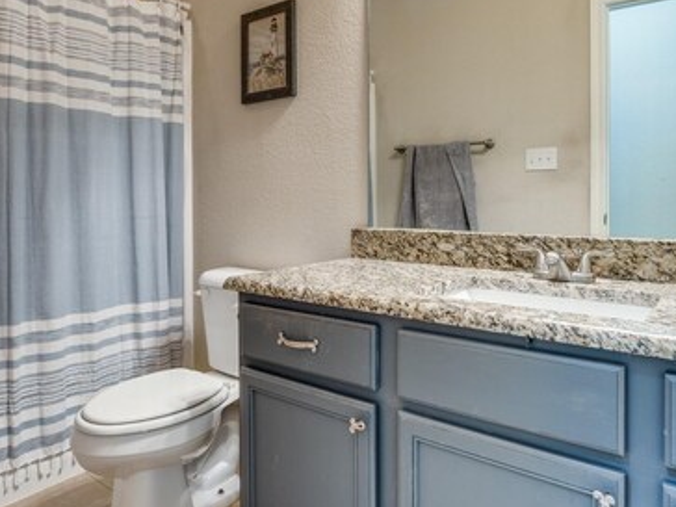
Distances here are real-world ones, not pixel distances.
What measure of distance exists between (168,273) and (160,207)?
0.91 feet

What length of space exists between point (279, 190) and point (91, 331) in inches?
34.0

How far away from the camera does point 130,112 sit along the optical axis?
6.68ft

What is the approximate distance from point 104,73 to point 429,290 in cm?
151

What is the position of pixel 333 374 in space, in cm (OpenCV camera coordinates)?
(-1, 26, 121)

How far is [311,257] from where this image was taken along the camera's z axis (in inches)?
76.1

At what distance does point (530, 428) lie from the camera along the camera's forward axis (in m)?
0.95

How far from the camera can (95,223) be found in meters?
1.97

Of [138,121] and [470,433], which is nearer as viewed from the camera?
[470,433]

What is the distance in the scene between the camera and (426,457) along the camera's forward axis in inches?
43.3

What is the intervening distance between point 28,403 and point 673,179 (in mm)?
2069

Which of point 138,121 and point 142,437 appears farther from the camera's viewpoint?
point 138,121

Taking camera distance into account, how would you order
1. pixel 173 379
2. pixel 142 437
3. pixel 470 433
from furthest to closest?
pixel 173 379, pixel 142 437, pixel 470 433

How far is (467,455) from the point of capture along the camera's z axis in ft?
3.41

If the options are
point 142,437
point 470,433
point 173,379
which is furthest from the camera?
point 173,379

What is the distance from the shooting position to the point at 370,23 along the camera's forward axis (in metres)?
1.67

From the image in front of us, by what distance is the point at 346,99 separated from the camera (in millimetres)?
1765

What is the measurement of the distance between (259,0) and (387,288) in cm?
137

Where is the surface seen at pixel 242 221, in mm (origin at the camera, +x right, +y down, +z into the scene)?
(-386, -136, 2137)

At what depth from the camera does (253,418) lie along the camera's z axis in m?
1.40

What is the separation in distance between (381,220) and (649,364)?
99 centimetres

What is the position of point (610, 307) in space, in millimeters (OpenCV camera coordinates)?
(610, 115, 1199)

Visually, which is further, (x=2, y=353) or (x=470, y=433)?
(x=2, y=353)
